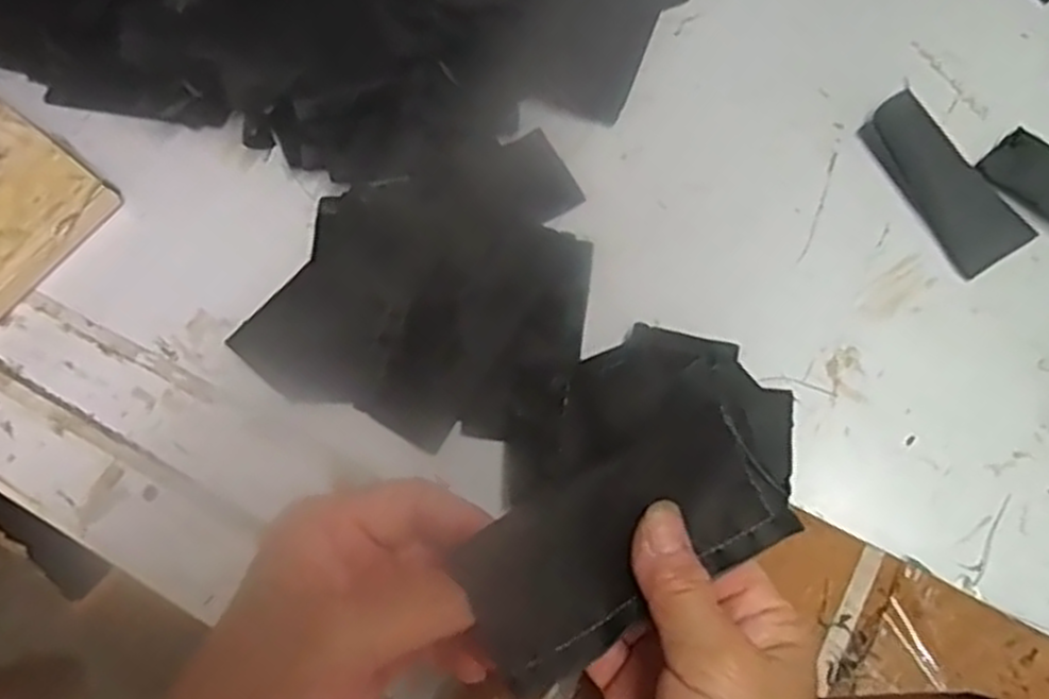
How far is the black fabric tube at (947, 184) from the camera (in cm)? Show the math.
Edges: (879, 105), (1003, 259)
Physical size: about 10.7 cm
Size in the image = sqrt((1003 - 879)^2 + (259 - 105)^2) = 198 px
Focal length: about 840 px
Distance from the camera = focal length * physical size / size in the image = 840 * 10.7 / 198 = 45.4 cm
